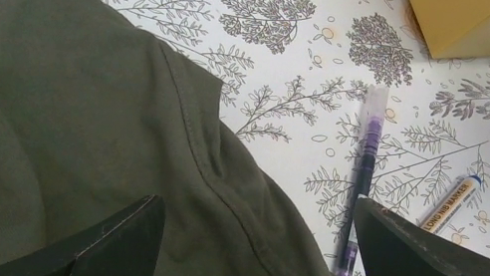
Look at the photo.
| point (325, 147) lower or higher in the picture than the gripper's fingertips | higher |
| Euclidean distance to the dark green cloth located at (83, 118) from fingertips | 8.7 cm |
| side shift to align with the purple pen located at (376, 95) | 8.0 cm to the right |
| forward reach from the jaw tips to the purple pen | 12.5 cm |
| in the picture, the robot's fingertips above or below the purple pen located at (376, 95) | below |
